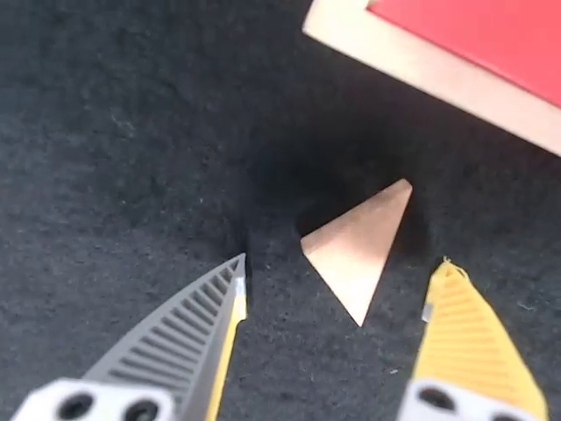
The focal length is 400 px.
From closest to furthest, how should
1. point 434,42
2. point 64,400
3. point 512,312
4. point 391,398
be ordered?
point 64,400
point 434,42
point 512,312
point 391,398

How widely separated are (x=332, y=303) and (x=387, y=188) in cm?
5.4

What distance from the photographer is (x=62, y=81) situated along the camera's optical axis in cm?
12.8

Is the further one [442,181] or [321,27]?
[442,181]

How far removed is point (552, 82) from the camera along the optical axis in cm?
9.5

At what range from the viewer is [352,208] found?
0.145m

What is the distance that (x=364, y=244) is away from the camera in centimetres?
14.8

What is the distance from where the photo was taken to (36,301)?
6.39 inches

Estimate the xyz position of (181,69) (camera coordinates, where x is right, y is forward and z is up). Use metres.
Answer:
(-0.028, 0.126, 0.043)

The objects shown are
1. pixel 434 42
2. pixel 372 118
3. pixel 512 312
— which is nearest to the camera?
pixel 434 42

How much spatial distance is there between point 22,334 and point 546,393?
23.4cm

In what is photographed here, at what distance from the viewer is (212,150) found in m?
0.137

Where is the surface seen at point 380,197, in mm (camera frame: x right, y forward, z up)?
(39, 143, 3)

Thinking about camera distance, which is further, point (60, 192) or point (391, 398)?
point (391, 398)

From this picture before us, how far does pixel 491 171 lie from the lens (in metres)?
0.139

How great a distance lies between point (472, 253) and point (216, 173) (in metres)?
0.101

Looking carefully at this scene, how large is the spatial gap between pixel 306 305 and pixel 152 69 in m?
0.105

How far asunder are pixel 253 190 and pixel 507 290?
109 mm

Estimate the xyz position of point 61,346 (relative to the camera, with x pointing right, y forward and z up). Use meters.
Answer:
(-0.090, 0.172, -0.060)

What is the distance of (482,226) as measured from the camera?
5.81 inches

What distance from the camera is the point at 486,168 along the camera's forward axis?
0.454 ft

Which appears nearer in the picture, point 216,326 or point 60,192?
point 216,326

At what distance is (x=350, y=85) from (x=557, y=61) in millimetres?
55
